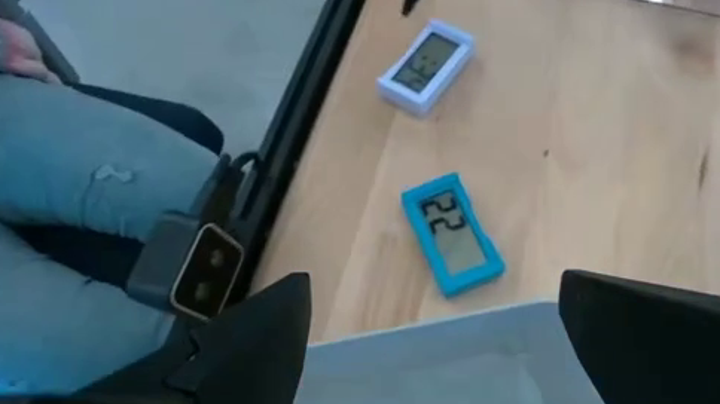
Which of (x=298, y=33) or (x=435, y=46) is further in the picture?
(x=298, y=33)

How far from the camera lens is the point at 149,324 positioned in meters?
0.575

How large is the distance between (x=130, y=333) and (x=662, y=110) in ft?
1.840

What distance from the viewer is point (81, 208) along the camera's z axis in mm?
618

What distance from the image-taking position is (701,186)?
0.259m

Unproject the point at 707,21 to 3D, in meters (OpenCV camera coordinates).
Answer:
(0.230, -0.120, 0.303)

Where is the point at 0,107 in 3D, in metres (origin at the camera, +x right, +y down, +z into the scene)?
(-0.440, -0.116, 0.627)

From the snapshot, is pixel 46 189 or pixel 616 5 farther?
pixel 46 189

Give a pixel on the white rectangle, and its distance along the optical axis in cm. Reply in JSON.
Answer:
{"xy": [426, 64], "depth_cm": 30.8}

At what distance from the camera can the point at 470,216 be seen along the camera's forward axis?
26.0 centimetres

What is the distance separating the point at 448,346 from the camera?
0.214 meters

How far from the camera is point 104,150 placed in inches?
24.29

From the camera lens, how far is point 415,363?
0.233m

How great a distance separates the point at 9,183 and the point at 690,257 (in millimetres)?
707

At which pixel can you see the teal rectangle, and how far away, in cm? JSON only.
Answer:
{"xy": [452, 236], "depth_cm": 25.8}

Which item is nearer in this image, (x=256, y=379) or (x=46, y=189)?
(x=256, y=379)

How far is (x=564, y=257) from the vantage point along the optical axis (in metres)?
0.255

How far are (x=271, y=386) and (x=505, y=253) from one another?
0.202 meters

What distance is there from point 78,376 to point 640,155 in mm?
572
